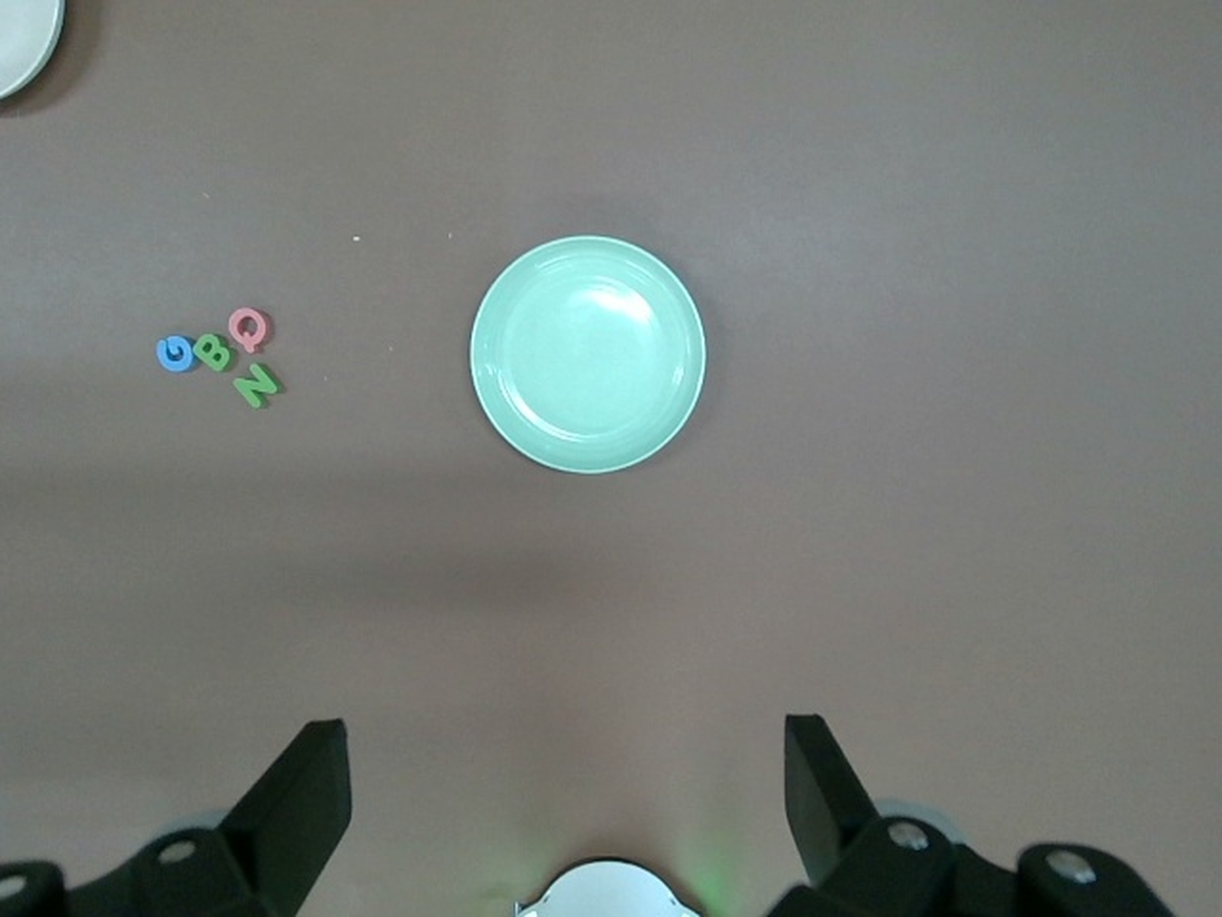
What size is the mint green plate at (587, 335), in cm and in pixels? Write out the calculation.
Actual span ≈ 19.9 cm
Edges: (589, 237), (589, 472)
Apparent span = 472 - 237 = 235 px
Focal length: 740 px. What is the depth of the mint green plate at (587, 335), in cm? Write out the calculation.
Distance = focal length * actual span / apparent span = 740 * 19.9 / 235 = 62.7 cm
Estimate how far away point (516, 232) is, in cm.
63.1
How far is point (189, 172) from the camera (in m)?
0.630
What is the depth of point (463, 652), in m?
0.693
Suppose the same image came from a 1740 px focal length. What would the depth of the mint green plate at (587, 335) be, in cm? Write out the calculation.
Distance = focal length * actual span / apparent span = 1740 * 19.9 / 235 = 147.3 cm
